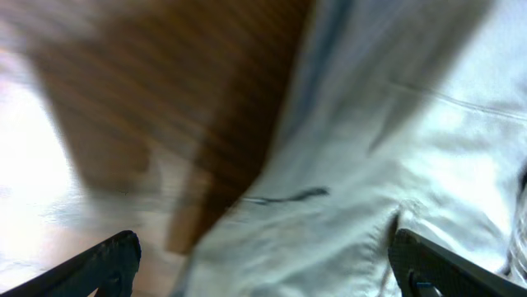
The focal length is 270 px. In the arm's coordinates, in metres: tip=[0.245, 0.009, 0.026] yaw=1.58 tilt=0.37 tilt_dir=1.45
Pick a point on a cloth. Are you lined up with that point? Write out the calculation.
Cloth: pixel (381, 60)
Going straight down, the gripper lands at: (232, 179)
Error right in the image ~ 0.070 m
Error up in the image ~ 0.052 m
Image right, in the arm's axes = (cos(yaw), sin(yaw)) = (cos(1.58), sin(1.58)) = (-0.009, 1.000)
Image up, in the arm's axes = (-sin(yaw), cos(yaw)) = (-1.000, -0.009)
Move = error right * image right + error up * image up = 0.070 * (-0.009, 1.000) + 0.052 * (-1.000, -0.009) = (-0.053, 0.070) m
Goal = tip + move = (0.245, 0.009) + (-0.053, 0.070) = (0.192, 0.079) m
Distance to move = sqrt((-0.053)**2 + 0.070**2) = 0.088 m
Lined up (within 0.02 m)? 0.088 >= 0.02, so no
